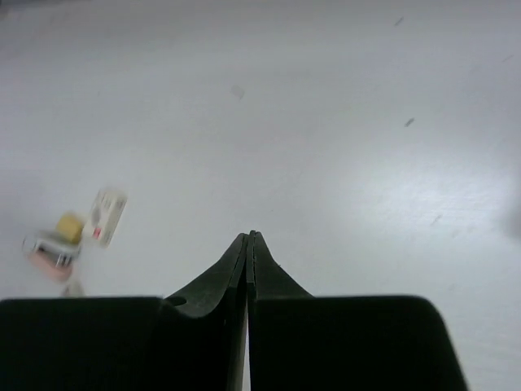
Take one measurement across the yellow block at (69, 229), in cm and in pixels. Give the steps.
Actual size ≈ 2.6 cm
Edges: (64, 237), (78, 219)
Size in the image = sqrt((78 - 64)^2 + (237 - 219)^2) = 23 px
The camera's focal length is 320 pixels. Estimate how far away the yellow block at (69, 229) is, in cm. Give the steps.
Depth = focal length * actual size / size in the image = 320 * 2.6 / 23 = 36.2 cm
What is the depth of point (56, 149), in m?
0.425
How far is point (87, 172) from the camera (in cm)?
40.1
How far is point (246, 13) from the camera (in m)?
0.389
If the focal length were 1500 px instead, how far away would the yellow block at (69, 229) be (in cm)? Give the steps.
Depth = focal length * actual size / size in the image = 1500 * 2.6 / 23 = 169.6 cm
